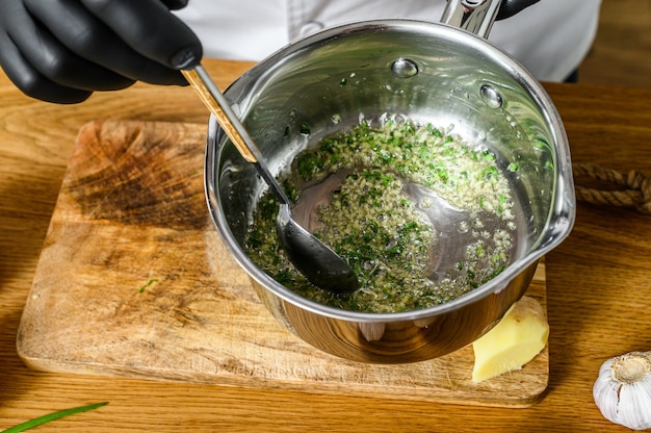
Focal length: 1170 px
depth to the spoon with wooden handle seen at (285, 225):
57 cm
